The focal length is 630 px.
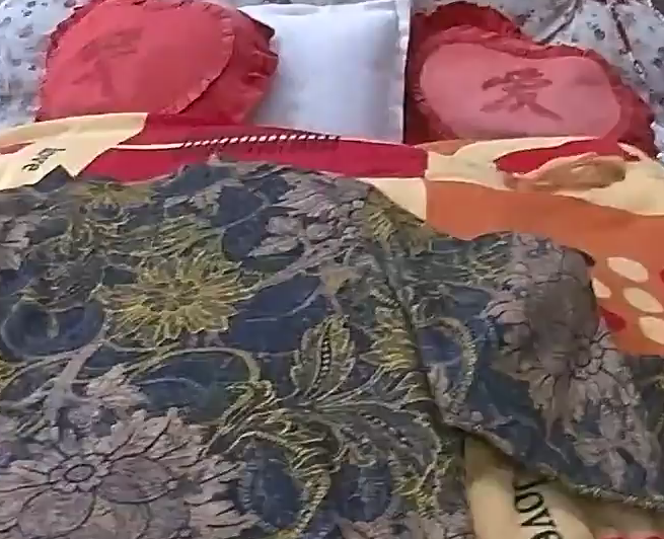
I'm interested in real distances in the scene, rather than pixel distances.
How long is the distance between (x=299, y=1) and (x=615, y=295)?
78.9 centimetres

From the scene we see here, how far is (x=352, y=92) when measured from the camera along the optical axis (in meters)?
0.919

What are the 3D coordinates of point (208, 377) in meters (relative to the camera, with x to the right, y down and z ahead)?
(-0.069, 0.059, 0.339)

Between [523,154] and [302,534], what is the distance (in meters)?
0.531

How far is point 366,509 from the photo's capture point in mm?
269

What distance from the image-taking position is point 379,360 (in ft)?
1.137

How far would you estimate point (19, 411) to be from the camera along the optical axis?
32.3 centimetres

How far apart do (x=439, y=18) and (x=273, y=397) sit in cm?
87.2

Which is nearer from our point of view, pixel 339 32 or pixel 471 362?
pixel 471 362

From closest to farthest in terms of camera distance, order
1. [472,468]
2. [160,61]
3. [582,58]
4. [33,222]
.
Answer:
[472,468], [33,222], [160,61], [582,58]

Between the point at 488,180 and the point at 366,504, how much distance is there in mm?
372

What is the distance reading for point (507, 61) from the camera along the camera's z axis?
966 mm

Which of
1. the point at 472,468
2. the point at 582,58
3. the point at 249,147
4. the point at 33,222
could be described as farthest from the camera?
the point at 582,58

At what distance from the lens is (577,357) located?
1.175 feet

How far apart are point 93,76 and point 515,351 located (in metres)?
0.786

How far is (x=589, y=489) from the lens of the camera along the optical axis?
0.291 m

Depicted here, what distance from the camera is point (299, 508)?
268 millimetres

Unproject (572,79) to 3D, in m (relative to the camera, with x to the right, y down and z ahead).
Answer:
(0.381, -0.320, 0.927)

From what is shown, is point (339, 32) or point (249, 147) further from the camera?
point (339, 32)

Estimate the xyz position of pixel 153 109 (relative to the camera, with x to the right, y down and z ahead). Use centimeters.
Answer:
(-24.2, -23.0, 82.9)

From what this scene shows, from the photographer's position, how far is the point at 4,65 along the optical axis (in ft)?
3.283

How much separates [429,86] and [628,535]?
0.812m

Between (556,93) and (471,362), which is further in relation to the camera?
(556,93)
